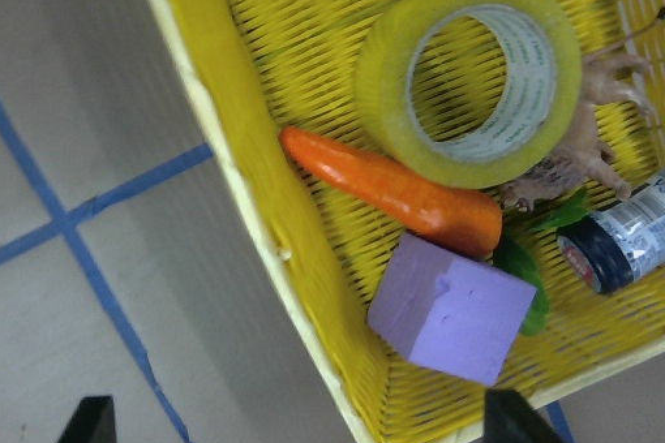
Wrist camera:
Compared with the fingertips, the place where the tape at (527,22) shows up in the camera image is higher.
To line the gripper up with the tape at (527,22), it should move 130 mm to the right and 127 mm up.
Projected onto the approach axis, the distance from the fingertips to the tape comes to 168 mm.
